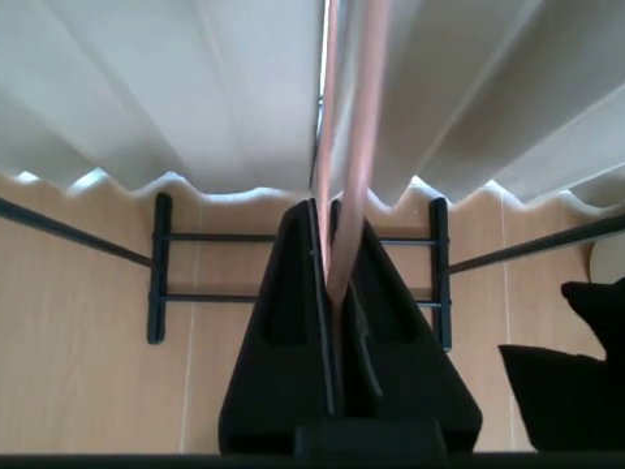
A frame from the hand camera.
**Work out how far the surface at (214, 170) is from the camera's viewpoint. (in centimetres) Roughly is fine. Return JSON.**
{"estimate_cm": 102}

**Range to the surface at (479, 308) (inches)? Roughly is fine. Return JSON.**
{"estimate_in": 45}

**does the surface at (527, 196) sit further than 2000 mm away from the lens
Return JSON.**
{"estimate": false}

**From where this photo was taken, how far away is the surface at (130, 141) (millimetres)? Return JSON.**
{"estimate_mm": 886}

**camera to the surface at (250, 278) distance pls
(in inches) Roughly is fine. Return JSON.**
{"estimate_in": 44}

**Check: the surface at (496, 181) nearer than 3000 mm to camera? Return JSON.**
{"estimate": true}

